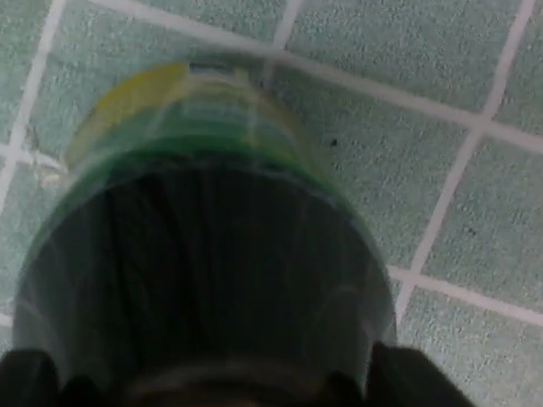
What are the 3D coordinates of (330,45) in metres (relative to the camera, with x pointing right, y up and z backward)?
(0.013, 0.035, -0.229)

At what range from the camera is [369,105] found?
0.234 metres

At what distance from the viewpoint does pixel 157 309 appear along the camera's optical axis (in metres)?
0.109

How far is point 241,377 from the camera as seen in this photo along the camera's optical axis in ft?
0.326

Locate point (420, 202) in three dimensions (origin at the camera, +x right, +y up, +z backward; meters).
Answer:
(0.034, 0.000, -0.242)

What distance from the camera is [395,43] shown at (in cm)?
23.1

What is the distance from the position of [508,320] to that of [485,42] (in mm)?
67

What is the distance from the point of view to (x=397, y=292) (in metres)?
0.248

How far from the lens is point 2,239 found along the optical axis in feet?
0.767

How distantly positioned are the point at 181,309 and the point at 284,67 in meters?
0.128

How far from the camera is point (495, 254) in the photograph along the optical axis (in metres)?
0.248

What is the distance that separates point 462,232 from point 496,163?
1.8 cm

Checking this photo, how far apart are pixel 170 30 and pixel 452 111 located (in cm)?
6.6

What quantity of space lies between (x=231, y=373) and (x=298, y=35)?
0.139 meters

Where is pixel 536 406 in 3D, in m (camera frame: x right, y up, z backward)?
(0.064, -0.049, -0.261)

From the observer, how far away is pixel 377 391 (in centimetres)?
10.7

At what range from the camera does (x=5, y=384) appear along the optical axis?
104mm

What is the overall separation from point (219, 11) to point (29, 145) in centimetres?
5.2
